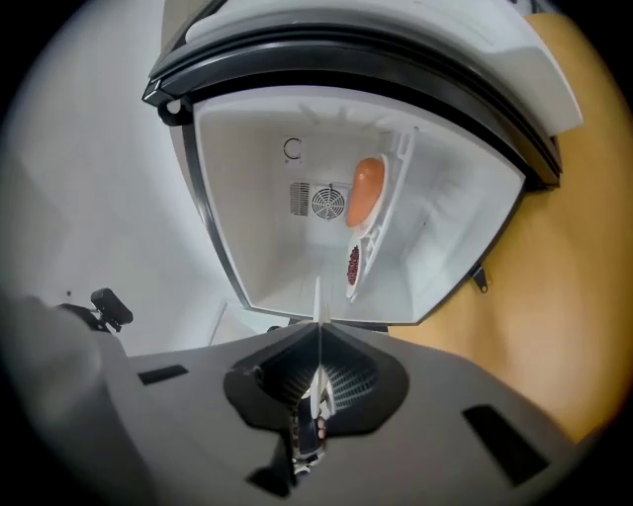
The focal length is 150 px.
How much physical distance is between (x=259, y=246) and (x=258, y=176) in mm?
143

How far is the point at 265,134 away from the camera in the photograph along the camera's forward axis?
0.24m

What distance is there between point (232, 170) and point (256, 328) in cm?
226.4

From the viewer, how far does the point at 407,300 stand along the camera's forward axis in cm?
34.7

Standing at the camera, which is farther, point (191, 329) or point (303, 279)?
point (191, 329)

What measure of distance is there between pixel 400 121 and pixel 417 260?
12.84 inches

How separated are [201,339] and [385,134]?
250.0cm

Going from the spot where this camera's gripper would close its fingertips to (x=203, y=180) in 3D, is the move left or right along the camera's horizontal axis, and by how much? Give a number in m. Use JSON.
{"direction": "left", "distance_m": 0.132}

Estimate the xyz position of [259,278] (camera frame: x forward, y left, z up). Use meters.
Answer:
(0.325, 0.138, -0.061)

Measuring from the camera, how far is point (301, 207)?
371 millimetres

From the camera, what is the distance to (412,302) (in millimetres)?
335

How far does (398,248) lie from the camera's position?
42.0cm

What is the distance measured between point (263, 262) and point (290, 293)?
0.10 meters

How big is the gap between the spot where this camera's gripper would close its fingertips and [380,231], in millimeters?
166

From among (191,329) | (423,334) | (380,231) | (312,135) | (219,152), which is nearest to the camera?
(219,152)

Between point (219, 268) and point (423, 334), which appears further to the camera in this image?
point (219, 268)

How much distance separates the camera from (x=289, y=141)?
0.27m

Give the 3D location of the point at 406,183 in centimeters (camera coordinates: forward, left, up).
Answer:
(30.4, -20.1, 16.0)

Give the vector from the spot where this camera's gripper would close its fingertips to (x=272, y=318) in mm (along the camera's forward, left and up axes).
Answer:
(1831, 660, -889)

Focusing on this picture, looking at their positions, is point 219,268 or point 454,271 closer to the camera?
point 454,271

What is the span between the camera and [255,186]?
25.2 cm

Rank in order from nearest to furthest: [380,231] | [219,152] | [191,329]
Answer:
[219,152] < [380,231] < [191,329]

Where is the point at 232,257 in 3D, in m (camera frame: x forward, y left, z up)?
(0.224, 0.143, -0.010)

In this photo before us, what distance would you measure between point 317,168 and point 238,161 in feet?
0.58

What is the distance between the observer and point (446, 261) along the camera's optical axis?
0.811 ft

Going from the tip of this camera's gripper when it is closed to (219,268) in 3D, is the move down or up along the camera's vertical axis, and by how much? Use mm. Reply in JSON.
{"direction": "down", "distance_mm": 153}

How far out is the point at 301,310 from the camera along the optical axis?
323 mm
